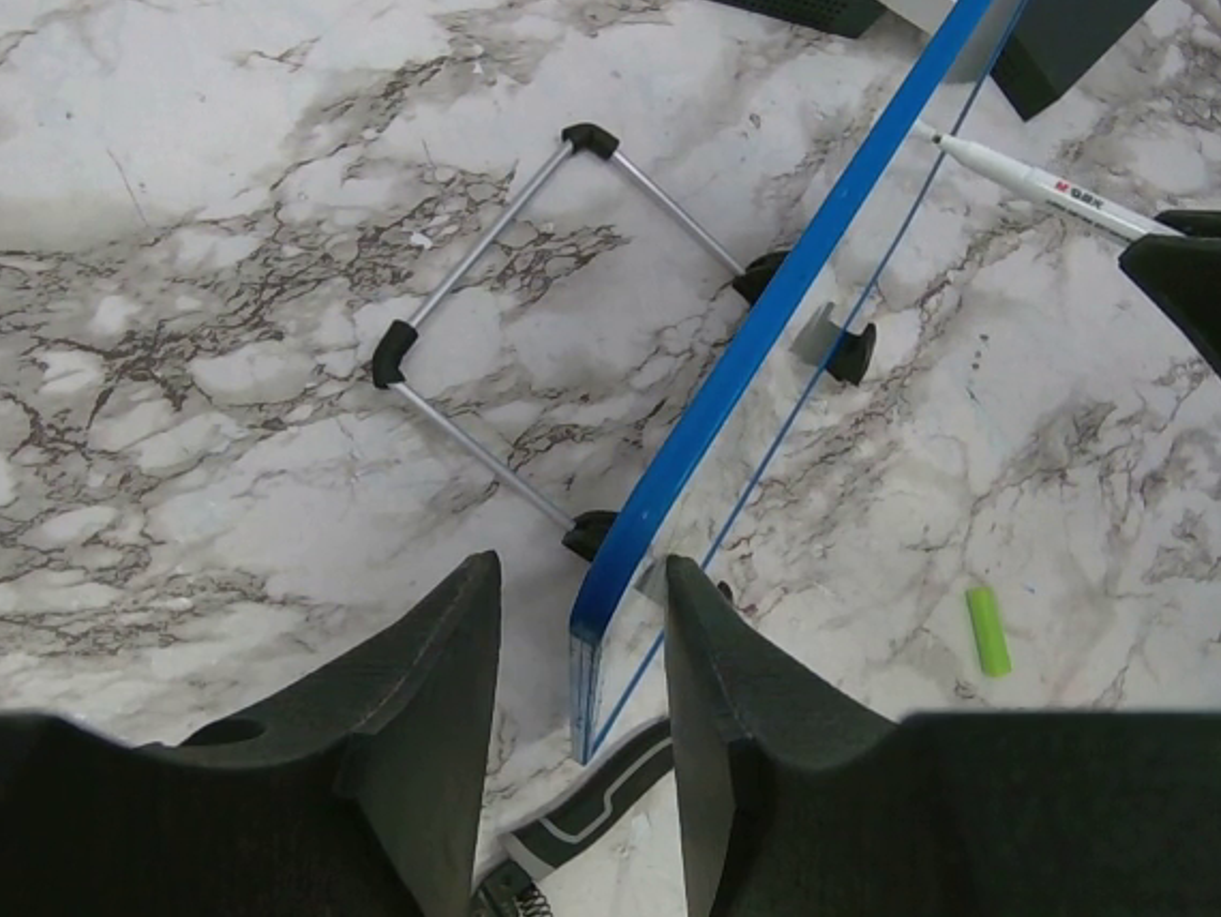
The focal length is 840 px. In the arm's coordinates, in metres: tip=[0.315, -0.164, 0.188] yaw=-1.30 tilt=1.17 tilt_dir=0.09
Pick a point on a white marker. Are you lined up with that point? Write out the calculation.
White marker: pixel (1029, 181)
Where the gripper would land, going straight down: (581, 575)
Gap right in the picture ≈ 0.153 m
Gap up in the picture ≈ 0.132 m
Picture right, in the arm's axes = (cos(yaw), sin(yaw)) = (cos(-1.30), sin(-1.30)) = (0.267, -0.964)
Picture up, in the arm's axes = (-sin(yaw), cos(yaw)) = (0.964, 0.267)
Move = gap right · picture right + gap up · picture up = 0.153 · (0.267, -0.964) + 0.132 · (0.964, 0.267) = (0.168, -0.112) m
Goal = tip + move = (0.315, -0.164) + (0.168, -0.112) = (0.483, -0.276) m
Length of the move = √(0.168² + (-0.112)²) = 0.202 m
Lined up (within 0.02 m)? 0.202 ≥ 0.02, so no
